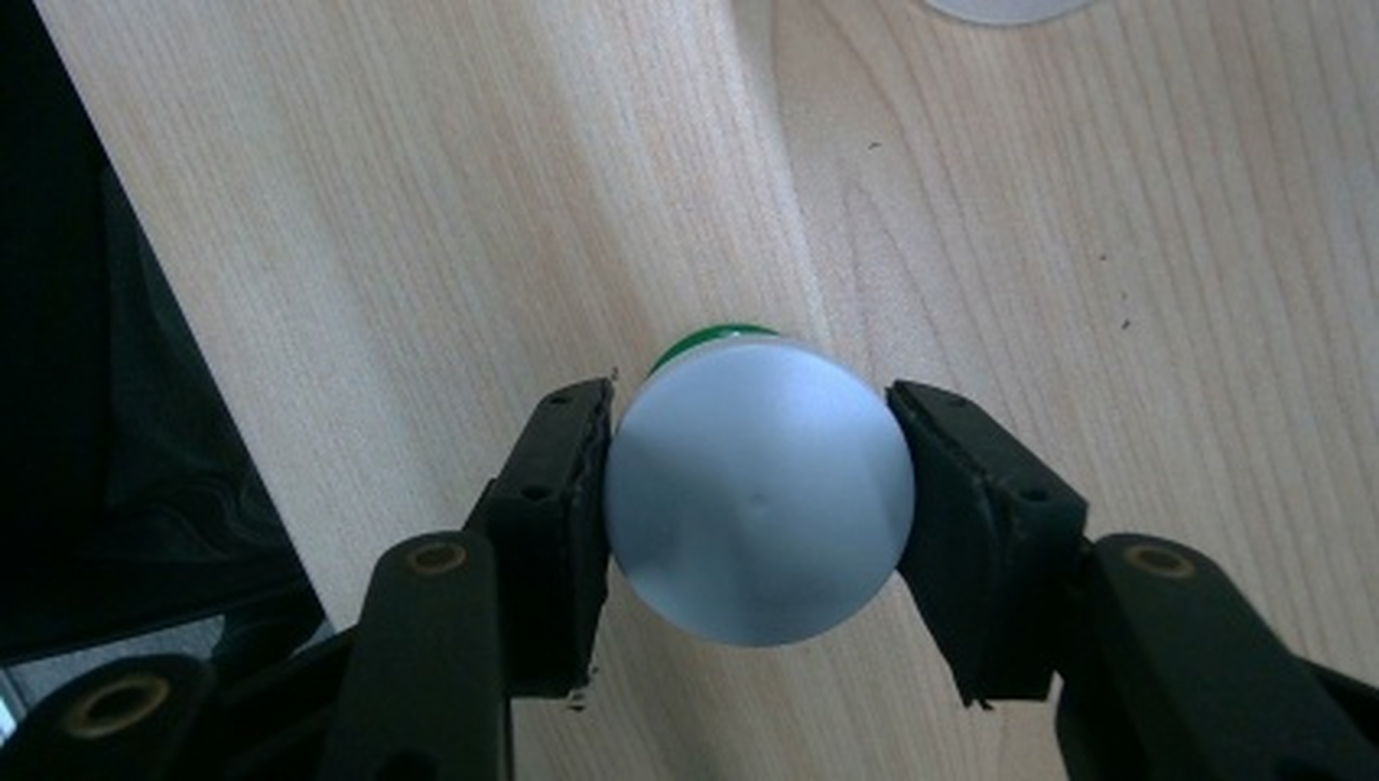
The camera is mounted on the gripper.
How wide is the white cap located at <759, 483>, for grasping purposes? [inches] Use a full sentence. The physical width of the white cap located at <759, 483> comes out to 1.5 in.
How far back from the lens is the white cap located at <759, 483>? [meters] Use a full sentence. The distance from the camera to the white cap located at <759, 483> is 0.085 m.
